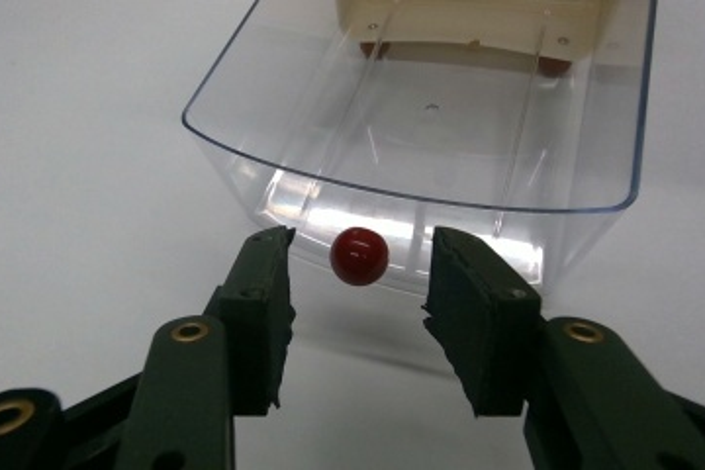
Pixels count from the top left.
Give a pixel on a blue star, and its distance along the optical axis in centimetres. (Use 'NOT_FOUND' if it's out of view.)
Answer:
NOT_FOUND
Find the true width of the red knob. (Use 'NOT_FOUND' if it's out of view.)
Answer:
Close to 1.7cm.
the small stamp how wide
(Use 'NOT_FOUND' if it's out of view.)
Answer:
NOT_FOUND
